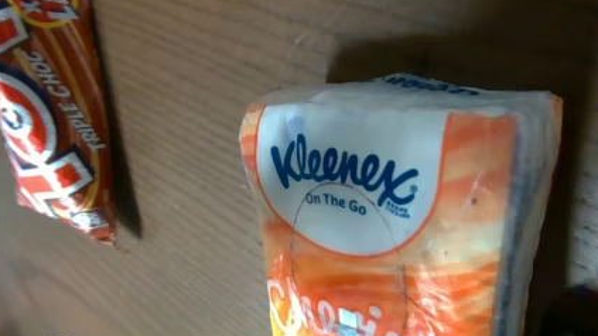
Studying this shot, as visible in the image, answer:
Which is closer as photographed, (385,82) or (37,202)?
(385,82)

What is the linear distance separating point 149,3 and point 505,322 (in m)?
0.125

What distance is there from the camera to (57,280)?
9.90 inches

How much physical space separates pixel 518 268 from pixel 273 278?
1.86 inches

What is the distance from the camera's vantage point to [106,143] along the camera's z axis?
166mm

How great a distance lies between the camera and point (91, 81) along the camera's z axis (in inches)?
6.23

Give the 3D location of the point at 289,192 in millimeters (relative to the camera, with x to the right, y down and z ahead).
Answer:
(-2, 5, 86)

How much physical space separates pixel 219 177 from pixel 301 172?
0.065m

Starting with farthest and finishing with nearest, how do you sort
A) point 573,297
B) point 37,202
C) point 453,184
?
point 37,202 > point 573,297 > point 453,184

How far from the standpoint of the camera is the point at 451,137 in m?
0.067

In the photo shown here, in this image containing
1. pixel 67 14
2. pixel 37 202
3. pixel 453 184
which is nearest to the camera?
pixel 453 184

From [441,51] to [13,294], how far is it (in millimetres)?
332

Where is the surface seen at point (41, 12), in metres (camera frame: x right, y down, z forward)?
(-0.078, -0.047, 0.141)

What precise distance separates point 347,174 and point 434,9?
3.9 cm

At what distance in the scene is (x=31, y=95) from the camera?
5.68 inches

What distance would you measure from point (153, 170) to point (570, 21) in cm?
13.1

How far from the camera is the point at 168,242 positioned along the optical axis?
0.171 meters

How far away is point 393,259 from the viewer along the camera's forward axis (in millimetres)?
75

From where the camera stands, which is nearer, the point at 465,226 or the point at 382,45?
the point at 465,226

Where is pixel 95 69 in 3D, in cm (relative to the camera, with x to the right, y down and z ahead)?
(-7.0, -3.4, 15.9)

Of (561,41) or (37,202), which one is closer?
(561,41)

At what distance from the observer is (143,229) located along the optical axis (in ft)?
0.588

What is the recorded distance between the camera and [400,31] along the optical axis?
96 mm
